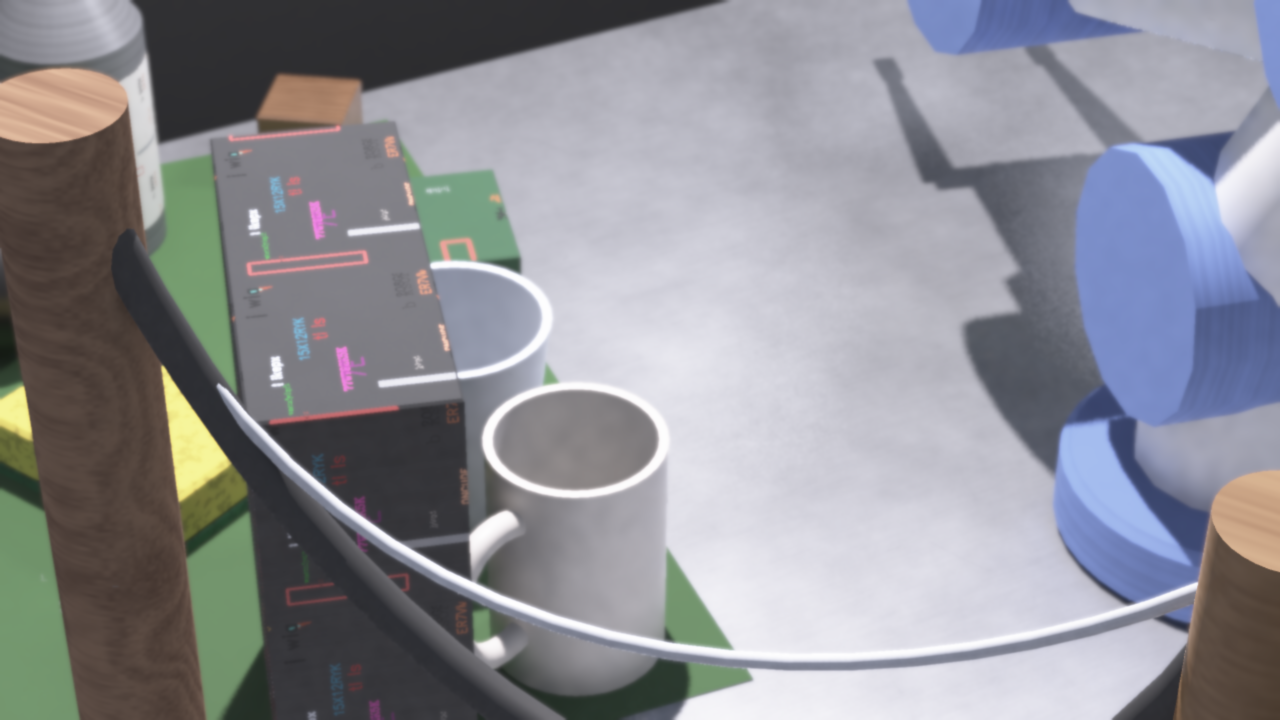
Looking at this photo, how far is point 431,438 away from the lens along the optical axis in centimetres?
70.0

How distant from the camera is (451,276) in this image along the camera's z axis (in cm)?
97.3

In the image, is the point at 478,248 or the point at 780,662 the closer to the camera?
the point at 780,662

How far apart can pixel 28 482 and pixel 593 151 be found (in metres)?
0.348

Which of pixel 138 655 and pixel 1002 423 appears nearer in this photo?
pixel 138 655

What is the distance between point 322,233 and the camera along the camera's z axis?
0.762 meters

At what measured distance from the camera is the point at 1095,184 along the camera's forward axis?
0.934 meters

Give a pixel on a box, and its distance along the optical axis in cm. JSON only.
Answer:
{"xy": [345, 405], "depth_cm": 69.2}

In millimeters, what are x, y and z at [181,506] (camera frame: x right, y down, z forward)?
(-176, 56, 962)

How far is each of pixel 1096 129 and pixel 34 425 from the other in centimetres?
82.8

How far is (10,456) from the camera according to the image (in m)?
1.005

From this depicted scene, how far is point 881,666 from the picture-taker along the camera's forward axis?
1.435ft

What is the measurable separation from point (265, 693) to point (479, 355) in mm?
161

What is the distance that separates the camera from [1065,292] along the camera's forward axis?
1131mm

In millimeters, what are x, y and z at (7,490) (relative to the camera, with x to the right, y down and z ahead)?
(-254, 52, 1008)

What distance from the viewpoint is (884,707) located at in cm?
91.3

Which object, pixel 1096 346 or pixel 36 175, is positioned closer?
pixel 36 175

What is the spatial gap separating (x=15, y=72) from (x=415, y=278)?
1.318 ft
